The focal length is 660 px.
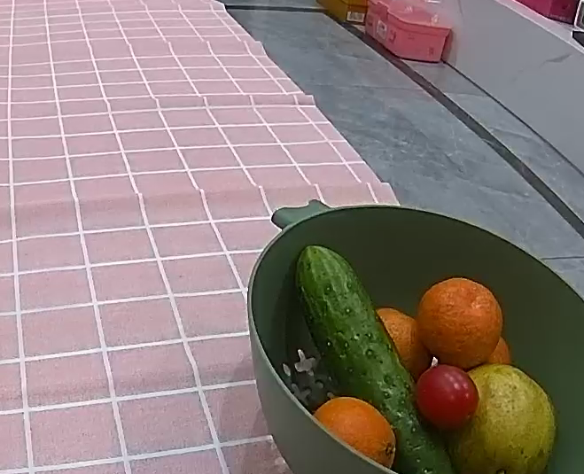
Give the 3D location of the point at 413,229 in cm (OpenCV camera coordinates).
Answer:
(7.0, -0.6, 37.8)

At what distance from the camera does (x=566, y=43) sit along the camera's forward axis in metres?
1.654

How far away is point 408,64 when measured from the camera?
209.0 cm

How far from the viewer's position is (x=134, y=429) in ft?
1.027

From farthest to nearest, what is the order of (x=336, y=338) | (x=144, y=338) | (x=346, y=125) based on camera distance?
1. (x=346, y=125)
2. (x=144, y=338)
3. (x=336, y=338)

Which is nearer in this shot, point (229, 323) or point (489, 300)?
point (489, 300)

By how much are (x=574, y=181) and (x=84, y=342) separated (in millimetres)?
1551

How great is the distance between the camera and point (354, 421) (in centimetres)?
26.9

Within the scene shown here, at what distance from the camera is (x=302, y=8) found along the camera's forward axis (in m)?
2.457

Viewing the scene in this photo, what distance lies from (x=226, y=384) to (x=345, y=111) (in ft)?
4.654

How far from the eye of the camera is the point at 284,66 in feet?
6.172

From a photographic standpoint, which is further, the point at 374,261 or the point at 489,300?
the point at 374,261

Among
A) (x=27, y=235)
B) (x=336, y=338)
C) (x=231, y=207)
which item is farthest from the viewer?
(x=231, y=207)

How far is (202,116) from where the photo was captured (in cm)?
61.1

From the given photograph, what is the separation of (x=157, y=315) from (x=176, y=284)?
3.1cm

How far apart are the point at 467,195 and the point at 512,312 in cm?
111.4

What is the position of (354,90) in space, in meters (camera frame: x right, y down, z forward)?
(0.182, -0.411, 1.816)

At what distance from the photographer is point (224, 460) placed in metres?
0.309

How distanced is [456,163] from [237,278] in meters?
1.236

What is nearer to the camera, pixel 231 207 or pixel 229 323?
pixel 229 323

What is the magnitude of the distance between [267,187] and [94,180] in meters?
0.134

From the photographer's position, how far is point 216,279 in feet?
1.378

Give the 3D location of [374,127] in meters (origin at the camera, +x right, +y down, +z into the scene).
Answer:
(0.212, -0.279, 1.642)
